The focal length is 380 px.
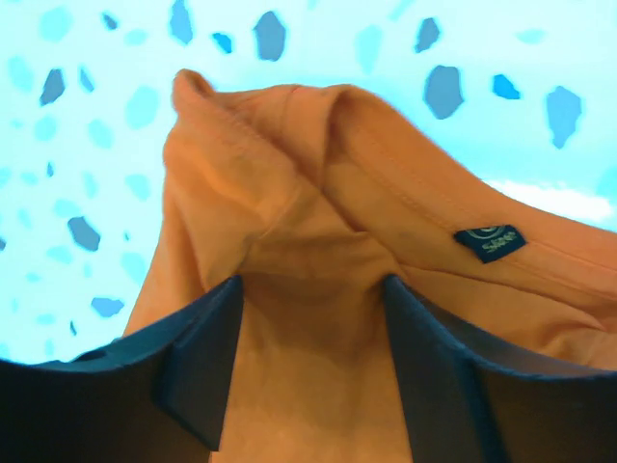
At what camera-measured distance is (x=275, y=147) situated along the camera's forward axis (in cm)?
13.6

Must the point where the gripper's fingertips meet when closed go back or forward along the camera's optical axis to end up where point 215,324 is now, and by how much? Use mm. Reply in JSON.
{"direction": "back", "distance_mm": 42}

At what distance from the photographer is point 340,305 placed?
0.142 m

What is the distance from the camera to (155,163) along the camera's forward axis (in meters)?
0.169

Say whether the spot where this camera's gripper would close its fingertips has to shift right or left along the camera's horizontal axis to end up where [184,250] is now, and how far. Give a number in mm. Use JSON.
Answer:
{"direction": "left", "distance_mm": 50}

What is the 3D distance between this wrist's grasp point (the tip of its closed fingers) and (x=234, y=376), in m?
0.051

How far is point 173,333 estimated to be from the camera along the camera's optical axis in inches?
3.41

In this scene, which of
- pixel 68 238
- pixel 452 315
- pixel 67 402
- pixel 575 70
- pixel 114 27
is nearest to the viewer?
pixel 67 402

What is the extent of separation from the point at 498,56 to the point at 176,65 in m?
0.126

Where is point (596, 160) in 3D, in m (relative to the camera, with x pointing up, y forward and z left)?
(0.026, 0.128, -0.096)

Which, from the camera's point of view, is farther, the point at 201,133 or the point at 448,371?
the point at 201,133

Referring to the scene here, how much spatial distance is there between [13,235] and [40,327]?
5.1 cm

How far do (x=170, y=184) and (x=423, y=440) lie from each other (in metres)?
0.121

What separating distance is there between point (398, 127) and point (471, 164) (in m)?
0.030

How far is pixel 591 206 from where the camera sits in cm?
13.1

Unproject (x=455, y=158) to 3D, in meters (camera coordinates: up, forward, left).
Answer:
(0.029, 0.139, -0.051)

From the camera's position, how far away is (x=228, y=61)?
0.504 feet

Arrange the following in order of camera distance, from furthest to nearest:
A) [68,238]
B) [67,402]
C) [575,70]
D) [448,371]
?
[68,238]
[575,70]
[448,371]
[67,402]

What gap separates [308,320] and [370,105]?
8.3cm

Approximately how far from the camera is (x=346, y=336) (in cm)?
14.5

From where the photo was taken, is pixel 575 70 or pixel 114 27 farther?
pixel 114 27

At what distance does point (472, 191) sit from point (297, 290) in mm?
73

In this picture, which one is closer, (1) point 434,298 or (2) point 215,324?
(2) point 215,324

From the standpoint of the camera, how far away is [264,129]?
138 mm

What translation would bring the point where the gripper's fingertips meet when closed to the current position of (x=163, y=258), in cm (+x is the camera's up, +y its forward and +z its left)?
(1.0, 0.5, 6.1)

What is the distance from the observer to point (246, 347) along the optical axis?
0.152 meters

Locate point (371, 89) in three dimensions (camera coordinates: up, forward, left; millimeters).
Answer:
(56, 142, -21)
